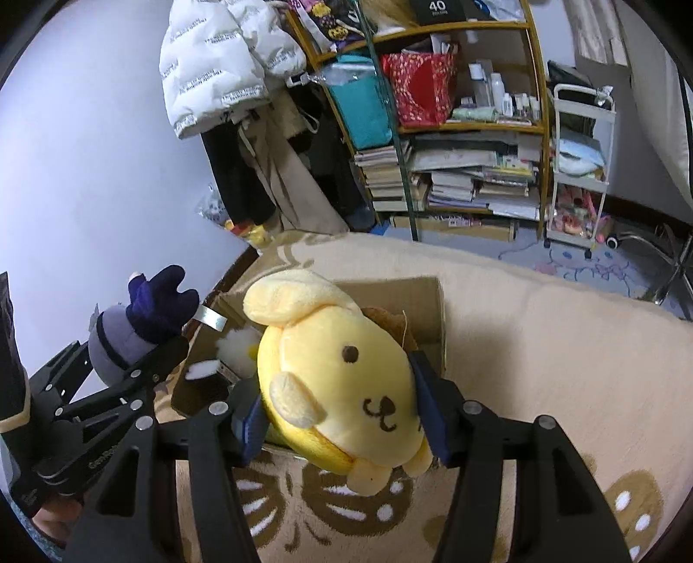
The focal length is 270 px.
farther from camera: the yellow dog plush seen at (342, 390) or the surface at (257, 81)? That's the surface at (257, 81).
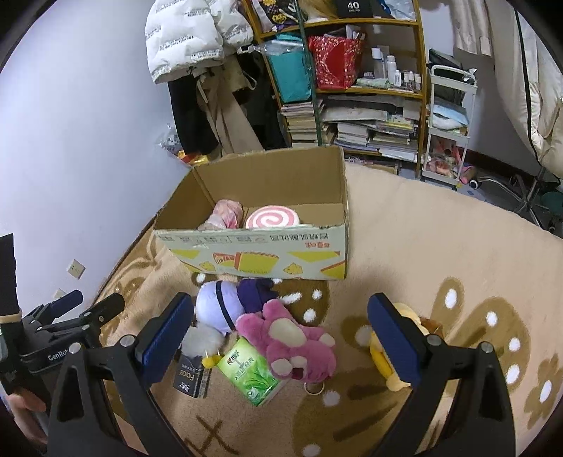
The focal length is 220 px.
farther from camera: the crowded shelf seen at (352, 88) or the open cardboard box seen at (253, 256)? That's the crowded shelf.
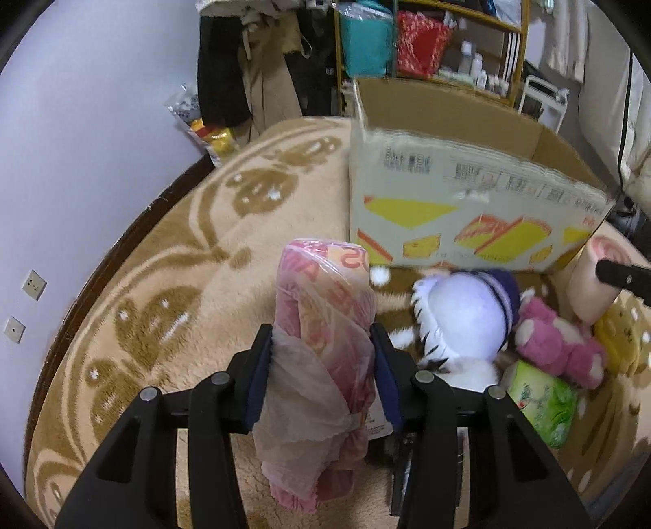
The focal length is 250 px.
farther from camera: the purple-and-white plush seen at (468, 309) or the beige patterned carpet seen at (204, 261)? That's the beige patterned carpet.
